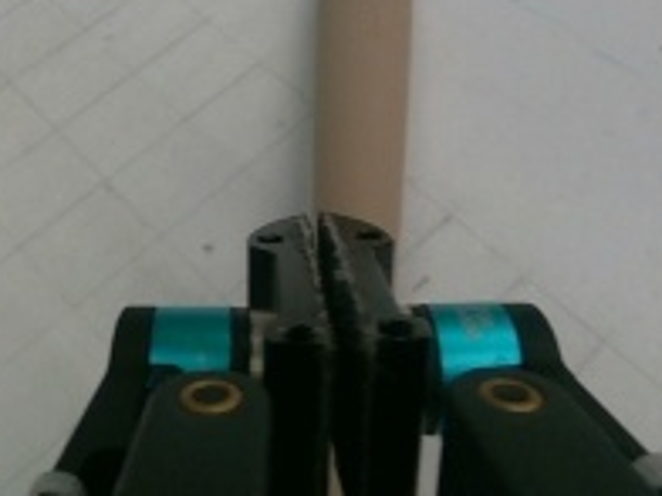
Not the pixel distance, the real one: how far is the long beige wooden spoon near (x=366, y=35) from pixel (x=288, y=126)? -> 3 centimetres
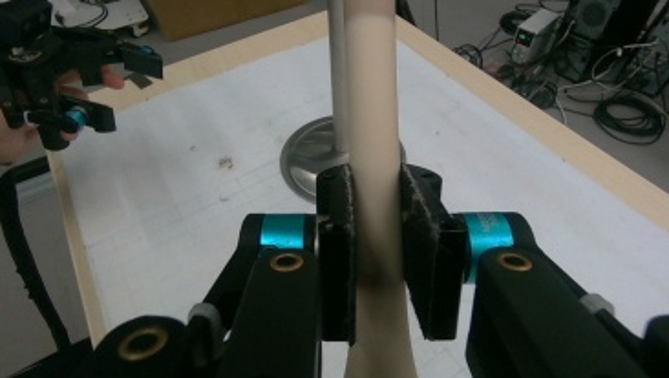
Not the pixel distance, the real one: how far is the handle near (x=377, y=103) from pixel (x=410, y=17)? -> 158 centimetres
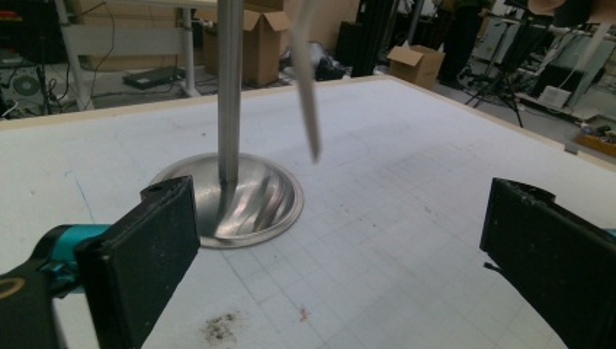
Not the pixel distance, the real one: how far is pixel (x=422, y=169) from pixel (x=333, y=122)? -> 16 centimetres
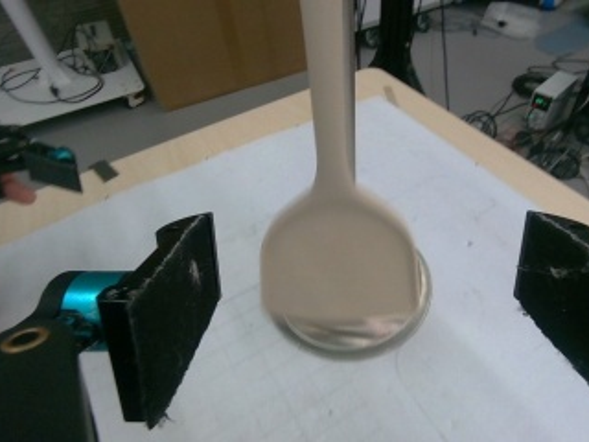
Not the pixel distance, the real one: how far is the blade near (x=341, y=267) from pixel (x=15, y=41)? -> 268 centimetres
